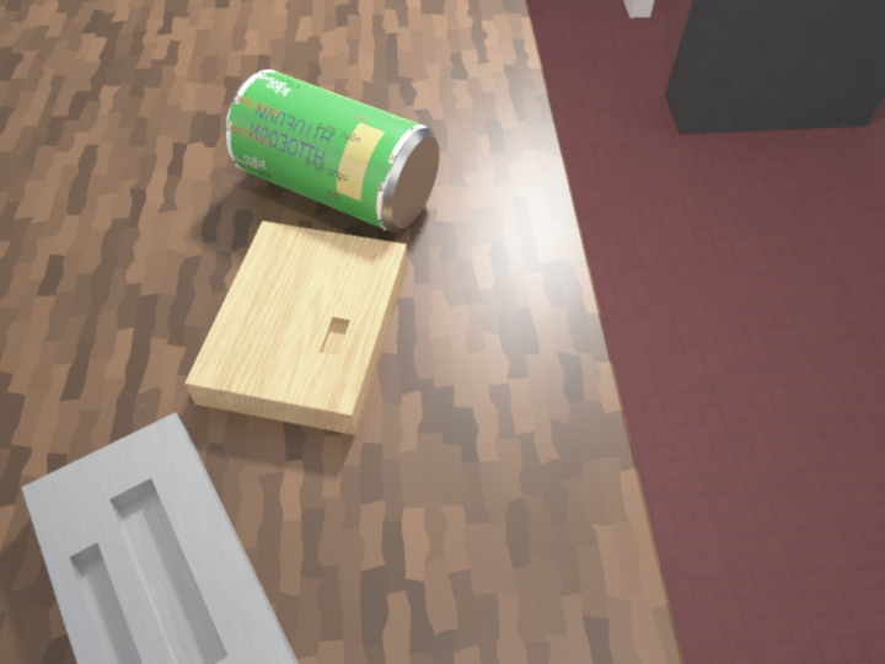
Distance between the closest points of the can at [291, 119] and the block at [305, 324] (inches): 0.4
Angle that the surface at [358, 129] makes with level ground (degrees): 12
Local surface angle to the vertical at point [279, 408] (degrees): 0
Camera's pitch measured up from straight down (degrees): 35
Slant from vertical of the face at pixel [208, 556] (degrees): 90
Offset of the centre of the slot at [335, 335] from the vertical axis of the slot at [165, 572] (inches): 5.6
